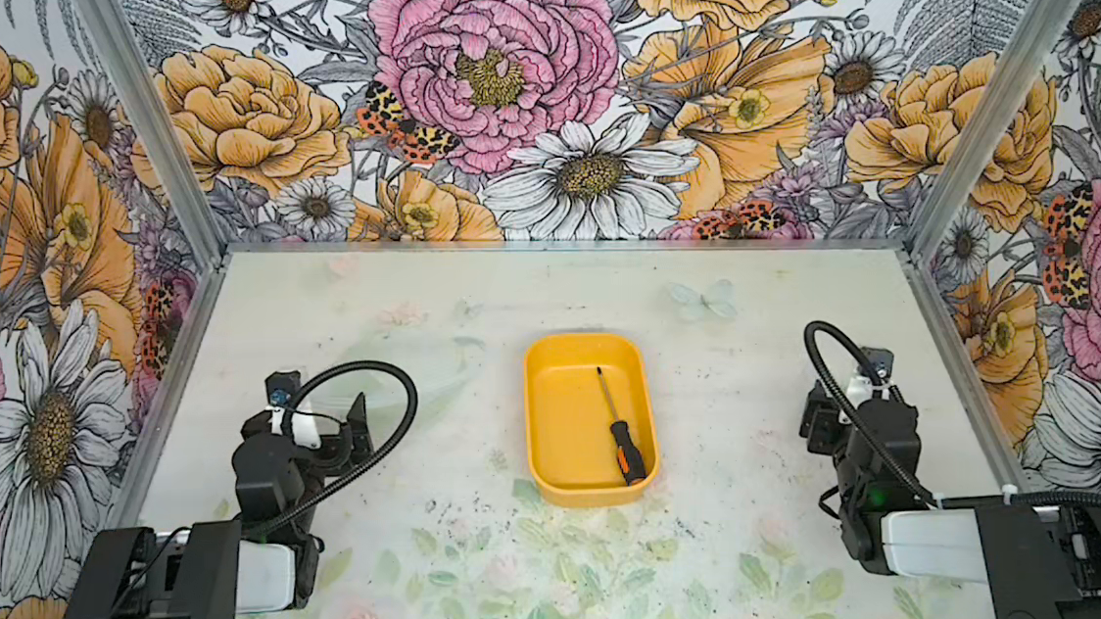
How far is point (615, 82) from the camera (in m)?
1.053
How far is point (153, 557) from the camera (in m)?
0.522
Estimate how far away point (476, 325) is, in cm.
114.5
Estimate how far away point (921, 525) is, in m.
0.649
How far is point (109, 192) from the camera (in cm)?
98.8
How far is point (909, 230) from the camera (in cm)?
126.9
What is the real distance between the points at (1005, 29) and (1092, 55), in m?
0.122
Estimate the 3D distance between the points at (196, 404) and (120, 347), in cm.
12.5
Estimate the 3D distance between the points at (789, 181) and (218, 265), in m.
0.947
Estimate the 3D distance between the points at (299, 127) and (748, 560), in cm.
86.3
